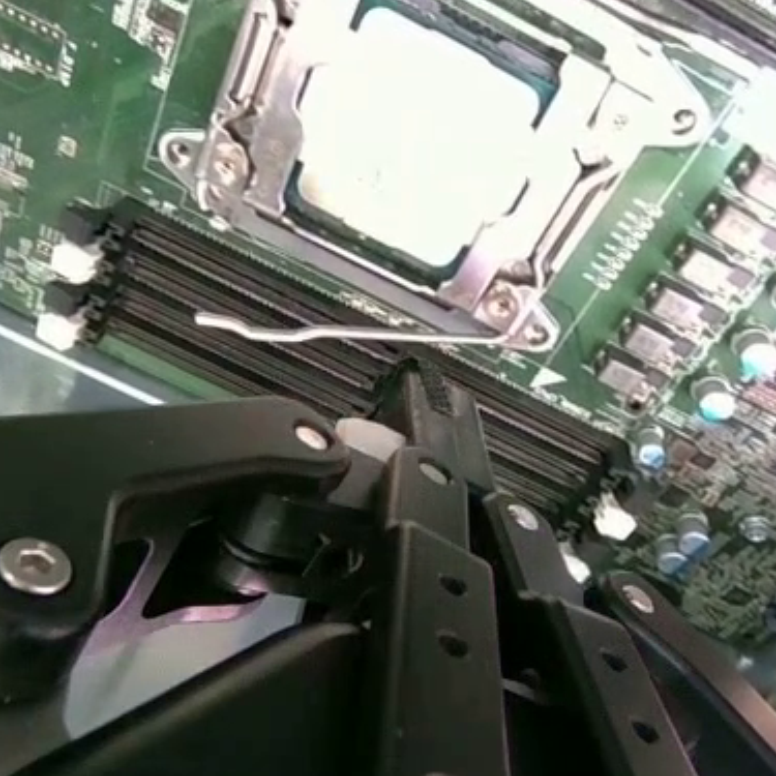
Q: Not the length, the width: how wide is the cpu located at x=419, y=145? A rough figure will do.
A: 5 cm
